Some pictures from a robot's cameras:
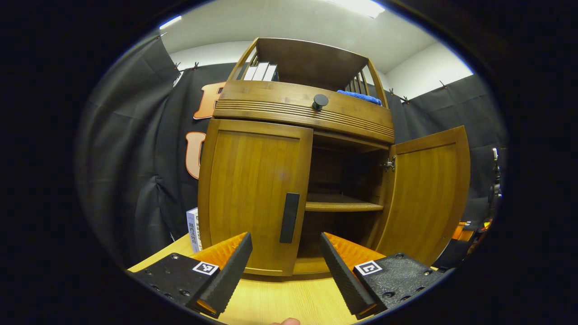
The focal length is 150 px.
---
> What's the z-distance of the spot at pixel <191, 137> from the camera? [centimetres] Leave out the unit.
72
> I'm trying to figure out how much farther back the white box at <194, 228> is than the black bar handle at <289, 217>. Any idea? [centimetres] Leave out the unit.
12
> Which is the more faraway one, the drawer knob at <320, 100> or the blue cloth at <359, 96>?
blue cloth
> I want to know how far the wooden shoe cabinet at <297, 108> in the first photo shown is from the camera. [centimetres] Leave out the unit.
36
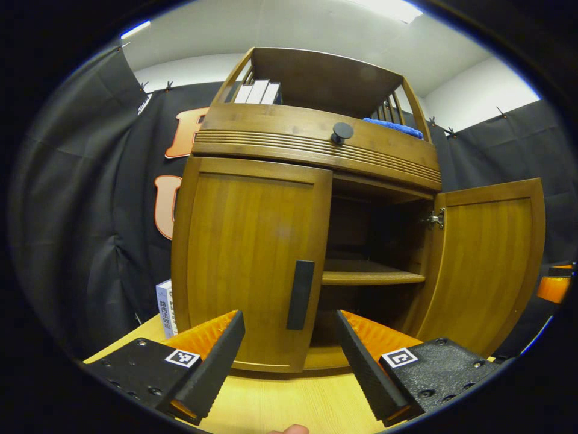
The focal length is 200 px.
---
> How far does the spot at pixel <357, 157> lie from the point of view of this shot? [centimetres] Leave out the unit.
35
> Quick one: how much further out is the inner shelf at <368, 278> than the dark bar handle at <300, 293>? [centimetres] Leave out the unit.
7
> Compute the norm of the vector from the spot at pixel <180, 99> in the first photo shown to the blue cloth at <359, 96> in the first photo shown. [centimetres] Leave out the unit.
106
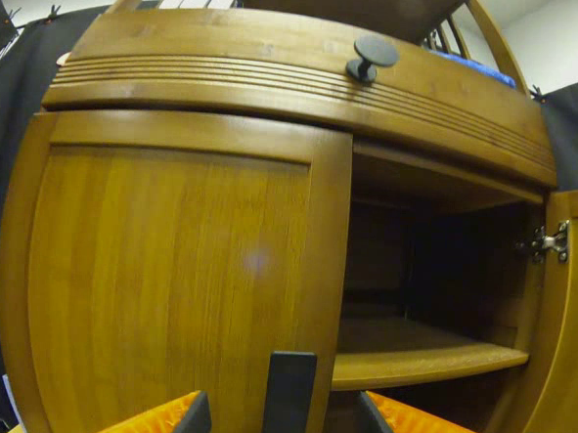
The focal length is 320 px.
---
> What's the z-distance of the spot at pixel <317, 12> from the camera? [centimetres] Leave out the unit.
58
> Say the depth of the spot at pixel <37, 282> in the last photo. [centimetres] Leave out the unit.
16
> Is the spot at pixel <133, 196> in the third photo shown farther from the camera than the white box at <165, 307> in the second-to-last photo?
No
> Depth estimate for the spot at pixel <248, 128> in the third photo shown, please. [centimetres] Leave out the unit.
21
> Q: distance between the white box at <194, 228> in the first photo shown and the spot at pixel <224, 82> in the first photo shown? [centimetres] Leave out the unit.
93
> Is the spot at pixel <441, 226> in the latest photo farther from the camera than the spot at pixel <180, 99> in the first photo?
No
